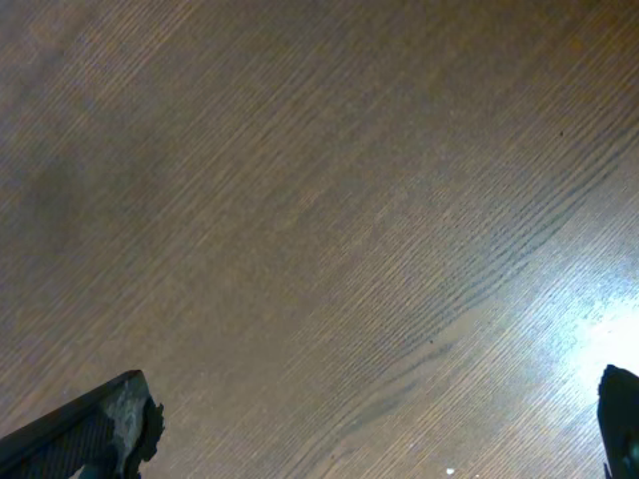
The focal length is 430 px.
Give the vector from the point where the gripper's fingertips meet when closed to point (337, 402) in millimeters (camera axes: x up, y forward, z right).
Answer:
(-75, 194, 4)

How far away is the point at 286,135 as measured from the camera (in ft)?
0.949

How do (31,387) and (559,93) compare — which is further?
(31,387)

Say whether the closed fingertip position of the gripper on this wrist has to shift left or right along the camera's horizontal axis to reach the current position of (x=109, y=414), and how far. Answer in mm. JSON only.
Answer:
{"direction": "left", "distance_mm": 46}

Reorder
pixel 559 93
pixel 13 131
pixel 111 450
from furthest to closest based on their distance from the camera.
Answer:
pixel 13 131 > pixel 559 93 > pixel 111 450

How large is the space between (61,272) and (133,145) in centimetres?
9.6

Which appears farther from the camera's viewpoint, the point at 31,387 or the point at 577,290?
the point at 31,387

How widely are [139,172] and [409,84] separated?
0.188 m

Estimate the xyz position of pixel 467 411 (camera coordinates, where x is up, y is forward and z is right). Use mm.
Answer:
(-117, 284, 101)

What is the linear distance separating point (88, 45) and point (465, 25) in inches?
9.86

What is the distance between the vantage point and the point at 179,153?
0.293 metres

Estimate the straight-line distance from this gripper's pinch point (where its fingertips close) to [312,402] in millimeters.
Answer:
209

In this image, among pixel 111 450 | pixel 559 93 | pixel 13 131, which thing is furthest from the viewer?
pixel 13 131

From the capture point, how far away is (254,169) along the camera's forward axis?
11.44 inches

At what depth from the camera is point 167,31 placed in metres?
0.293

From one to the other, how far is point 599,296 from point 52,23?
409mm

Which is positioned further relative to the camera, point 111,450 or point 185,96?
point 185,96

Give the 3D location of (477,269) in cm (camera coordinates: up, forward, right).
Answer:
(-2.0, 28.3, 10.7)

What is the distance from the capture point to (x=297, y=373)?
0.290 metres

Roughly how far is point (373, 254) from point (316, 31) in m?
0.154

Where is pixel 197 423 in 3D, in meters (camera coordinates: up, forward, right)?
(-0.123, 0.295, -0.080)

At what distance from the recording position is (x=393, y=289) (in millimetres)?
286

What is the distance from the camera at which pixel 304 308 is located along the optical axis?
29.0 centimetres

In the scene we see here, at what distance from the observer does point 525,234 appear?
281 mm

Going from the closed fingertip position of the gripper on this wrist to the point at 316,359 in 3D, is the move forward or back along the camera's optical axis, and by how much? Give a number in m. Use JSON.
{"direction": "forward", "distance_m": 0.195}

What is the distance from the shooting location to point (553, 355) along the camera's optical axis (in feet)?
0.921

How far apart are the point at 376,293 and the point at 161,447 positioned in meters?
0.176
